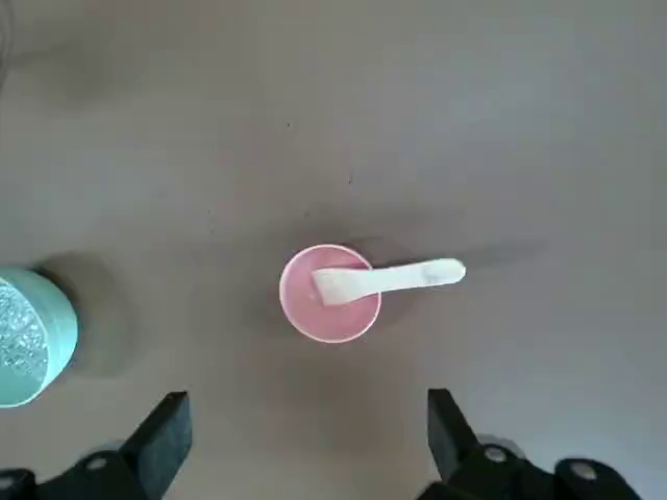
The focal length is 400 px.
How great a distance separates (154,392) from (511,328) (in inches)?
20.69

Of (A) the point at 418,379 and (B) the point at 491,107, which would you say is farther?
(A) the point at 418,379

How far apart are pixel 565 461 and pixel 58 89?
675 millimetres

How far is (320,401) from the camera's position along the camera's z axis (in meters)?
0.56

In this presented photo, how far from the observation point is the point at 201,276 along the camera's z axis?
0.56 m

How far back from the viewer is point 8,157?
581 millimetres

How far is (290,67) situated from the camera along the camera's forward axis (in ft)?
1.56

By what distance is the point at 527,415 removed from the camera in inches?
20.07

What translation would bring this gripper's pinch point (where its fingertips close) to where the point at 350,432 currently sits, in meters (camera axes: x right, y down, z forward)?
(0.031, 0.201, 0.411)

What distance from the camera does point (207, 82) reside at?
0.50 meters

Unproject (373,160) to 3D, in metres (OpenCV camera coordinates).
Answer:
(0.046, -0.108, 0.480)

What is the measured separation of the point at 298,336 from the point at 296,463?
204 millimetres

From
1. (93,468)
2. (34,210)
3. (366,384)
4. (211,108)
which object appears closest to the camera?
(93,468)

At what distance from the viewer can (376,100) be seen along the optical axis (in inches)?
18.27

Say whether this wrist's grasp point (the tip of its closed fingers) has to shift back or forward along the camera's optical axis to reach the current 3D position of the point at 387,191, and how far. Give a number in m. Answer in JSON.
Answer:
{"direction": "forward", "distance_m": 0.329}

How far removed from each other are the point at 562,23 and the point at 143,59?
0.49m

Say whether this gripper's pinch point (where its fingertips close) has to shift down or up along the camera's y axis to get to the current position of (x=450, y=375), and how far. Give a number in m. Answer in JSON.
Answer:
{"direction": "down", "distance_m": 0.105}

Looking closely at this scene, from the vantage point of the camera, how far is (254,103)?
49.3cm

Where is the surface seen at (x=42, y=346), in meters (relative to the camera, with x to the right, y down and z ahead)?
(-0.429, 0.139, 0.587)

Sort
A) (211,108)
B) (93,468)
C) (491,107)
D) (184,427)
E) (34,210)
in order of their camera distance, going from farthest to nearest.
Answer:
(34,210) > (211,108) > (491,107) > (184,427) > (93,468)

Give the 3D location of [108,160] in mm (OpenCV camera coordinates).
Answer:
(-310, -125, 550)

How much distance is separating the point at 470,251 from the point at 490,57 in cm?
21.4

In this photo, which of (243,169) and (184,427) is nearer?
(184,427)

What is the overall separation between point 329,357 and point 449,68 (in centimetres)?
38.6

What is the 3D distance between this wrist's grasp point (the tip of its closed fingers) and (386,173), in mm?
363

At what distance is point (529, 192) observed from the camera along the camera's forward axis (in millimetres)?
452
